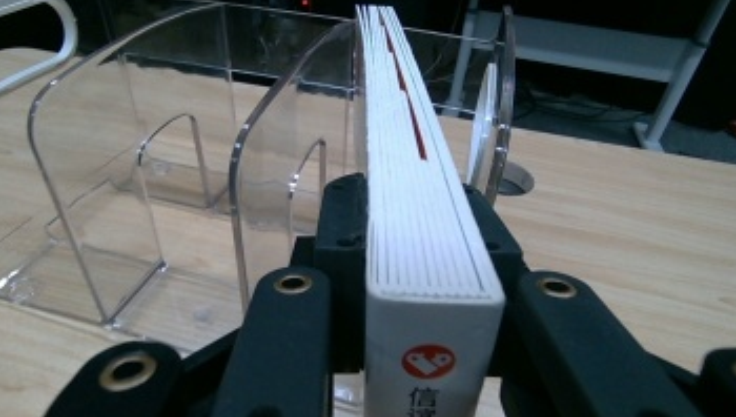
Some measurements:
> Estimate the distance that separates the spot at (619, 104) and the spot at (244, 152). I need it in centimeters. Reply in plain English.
Measured point to point, the spot at (619, 104) and the spot at (244, 152) are 199.3 cm apart.
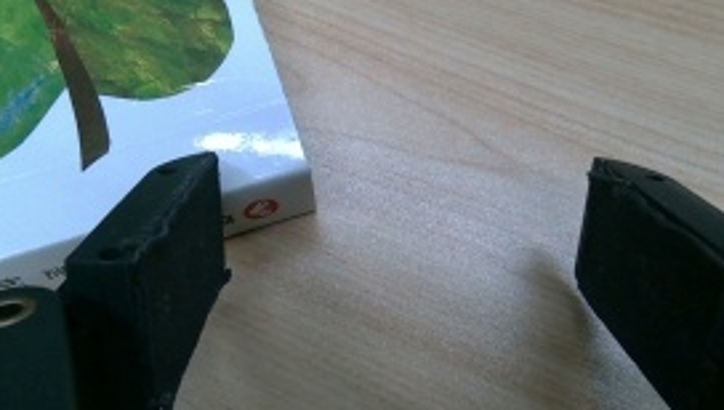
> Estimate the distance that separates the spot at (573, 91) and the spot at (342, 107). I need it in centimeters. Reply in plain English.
Measured point to point, the spot at (573, 91) and the spot at (342, 107) are 5.2 cm apart.
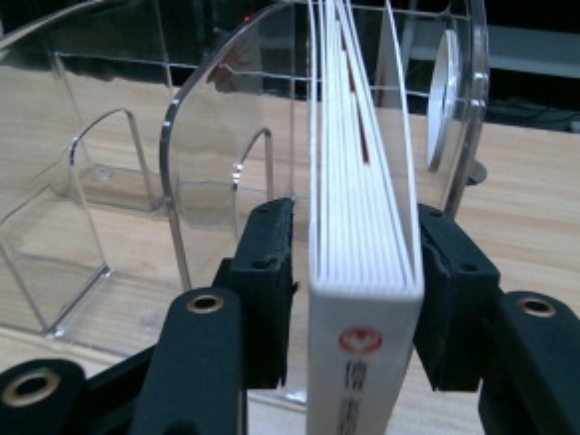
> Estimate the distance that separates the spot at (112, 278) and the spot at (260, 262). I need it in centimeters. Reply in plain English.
Measured point to point, the spot at (112, 278) and the spot at (260, 262) are 18.7 cm apart.
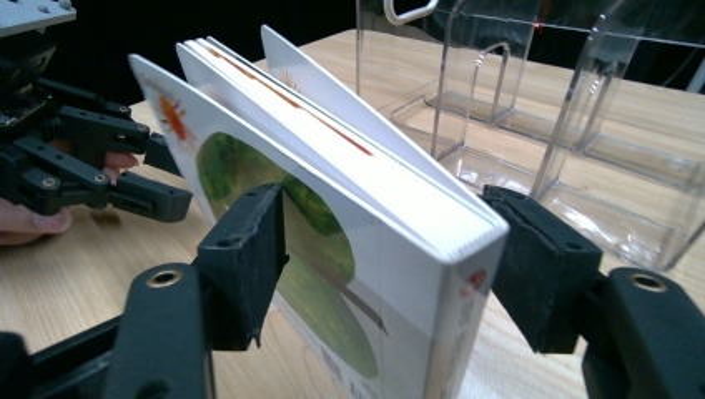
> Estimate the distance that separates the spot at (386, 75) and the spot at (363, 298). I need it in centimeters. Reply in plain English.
Measured point to point, the spot at (386, 75) and the spot at (363, 298) are 27.1 cm apart.
